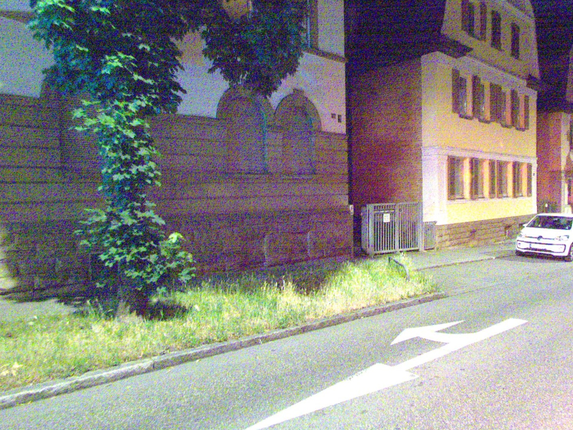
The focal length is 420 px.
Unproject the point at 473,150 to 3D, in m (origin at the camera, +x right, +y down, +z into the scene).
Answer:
(7.21, -2.39, 16.20)

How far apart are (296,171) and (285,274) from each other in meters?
3.35

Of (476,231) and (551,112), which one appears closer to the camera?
(476,231)

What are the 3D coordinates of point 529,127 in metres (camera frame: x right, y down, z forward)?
(11.45, -3.95, 19.84)

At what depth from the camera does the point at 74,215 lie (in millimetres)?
6984

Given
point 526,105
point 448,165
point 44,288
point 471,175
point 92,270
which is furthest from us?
point 526,105

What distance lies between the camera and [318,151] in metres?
10.7

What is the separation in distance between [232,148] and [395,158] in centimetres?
863

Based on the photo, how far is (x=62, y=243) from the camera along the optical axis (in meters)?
6.83

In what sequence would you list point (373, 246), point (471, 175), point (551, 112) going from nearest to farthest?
point (373, 246) < point (471, 175) < point (551, 112)

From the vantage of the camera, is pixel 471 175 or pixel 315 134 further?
pixel 471 175

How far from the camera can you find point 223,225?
29.0ft

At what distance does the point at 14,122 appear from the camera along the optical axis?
640 cm

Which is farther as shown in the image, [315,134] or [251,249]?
[315,134]

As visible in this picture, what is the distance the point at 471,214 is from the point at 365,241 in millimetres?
5883

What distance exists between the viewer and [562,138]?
2327 centimetres

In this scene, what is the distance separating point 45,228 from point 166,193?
7.05 feet

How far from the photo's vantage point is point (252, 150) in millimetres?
9542

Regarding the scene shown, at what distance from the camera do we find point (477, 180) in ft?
53.0

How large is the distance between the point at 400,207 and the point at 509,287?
7813mm

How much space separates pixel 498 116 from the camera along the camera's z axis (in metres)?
17.6

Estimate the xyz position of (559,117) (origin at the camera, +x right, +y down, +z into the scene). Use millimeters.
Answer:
(15072, -5213, 23278)

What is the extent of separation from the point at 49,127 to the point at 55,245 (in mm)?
1830
